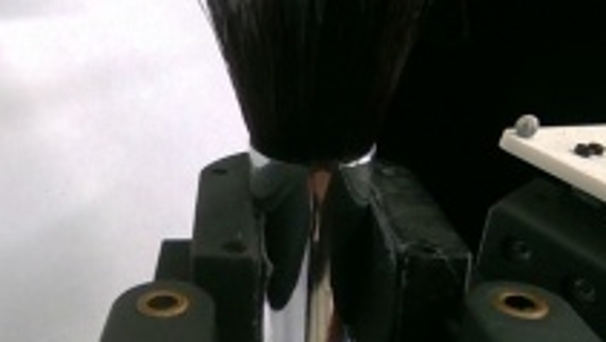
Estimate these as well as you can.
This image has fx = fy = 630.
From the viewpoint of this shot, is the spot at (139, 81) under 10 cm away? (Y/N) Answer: N
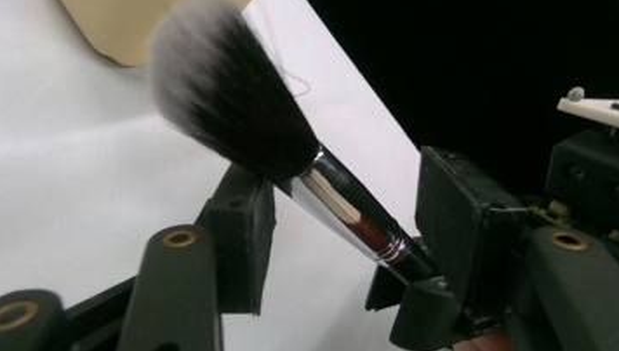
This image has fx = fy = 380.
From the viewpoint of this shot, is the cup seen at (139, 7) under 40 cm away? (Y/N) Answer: Y
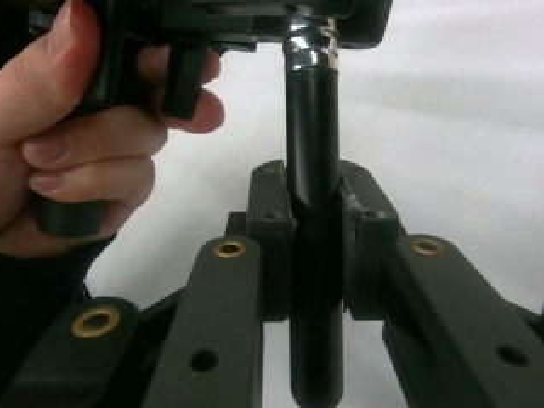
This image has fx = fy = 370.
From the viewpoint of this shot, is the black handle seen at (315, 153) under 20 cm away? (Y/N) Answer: Y
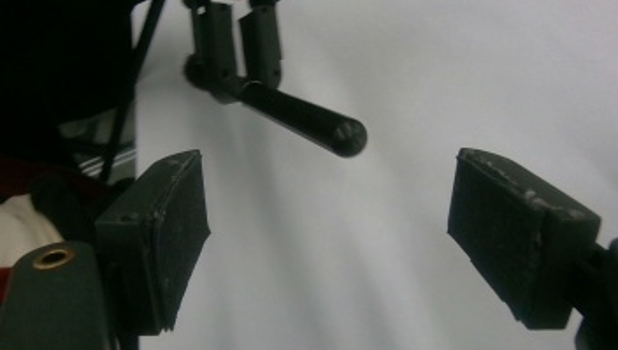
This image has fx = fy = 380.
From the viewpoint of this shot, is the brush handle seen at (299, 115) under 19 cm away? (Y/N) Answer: Y
